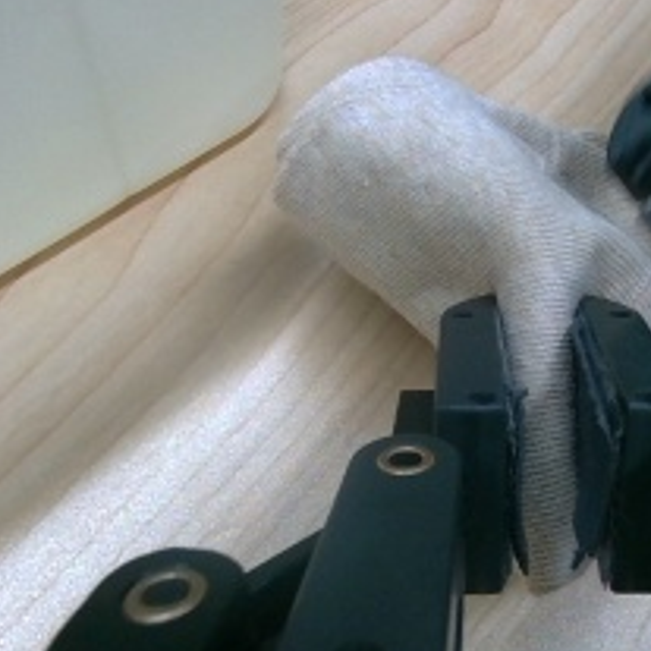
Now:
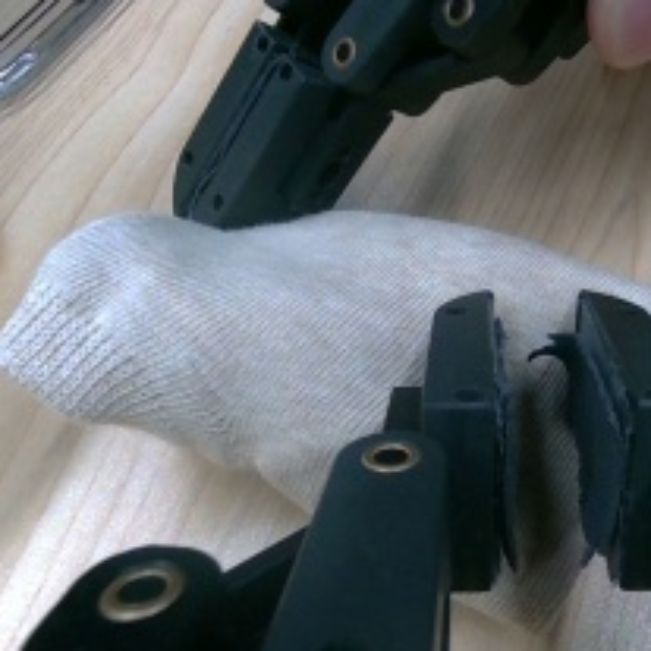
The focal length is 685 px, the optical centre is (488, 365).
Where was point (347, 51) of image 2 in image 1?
moved
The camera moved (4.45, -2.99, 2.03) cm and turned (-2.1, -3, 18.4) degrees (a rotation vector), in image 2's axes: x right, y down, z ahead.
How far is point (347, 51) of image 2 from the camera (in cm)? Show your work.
In image 1: it moved, so can't triangulate
Depth ≈ 11.3 cm
